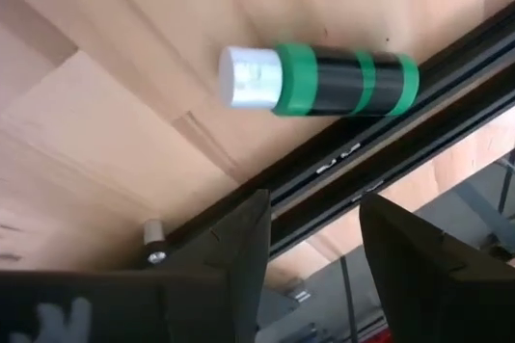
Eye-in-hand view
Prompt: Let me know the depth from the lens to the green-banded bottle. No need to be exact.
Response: The camera is separated from the green-banded bottle by 5 in.

